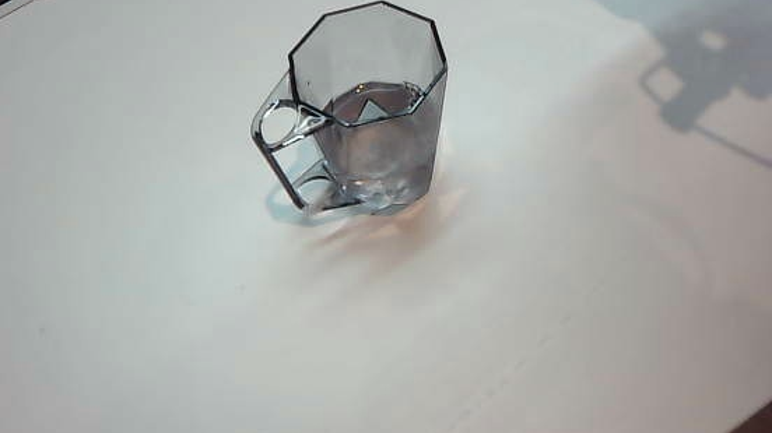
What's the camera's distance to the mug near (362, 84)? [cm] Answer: I'd estimate 37.9 cm.
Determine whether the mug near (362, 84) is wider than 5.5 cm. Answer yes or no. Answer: Yes
